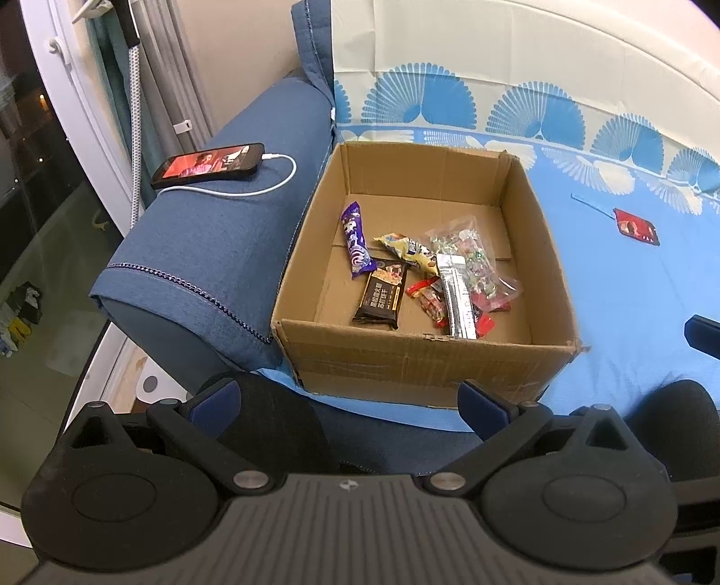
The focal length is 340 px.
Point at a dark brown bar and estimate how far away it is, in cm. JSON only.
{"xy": [380, 295], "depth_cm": 40.0}
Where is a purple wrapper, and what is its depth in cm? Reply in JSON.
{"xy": [356, 241], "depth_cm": 45.1}
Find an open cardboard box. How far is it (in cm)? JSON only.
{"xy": [419, 360], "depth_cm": 29.2}
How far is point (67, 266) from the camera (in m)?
0.824
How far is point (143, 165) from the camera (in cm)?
73.4
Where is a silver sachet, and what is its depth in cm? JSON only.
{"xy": [457, 297], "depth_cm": 38.0}
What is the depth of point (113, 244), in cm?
98.7
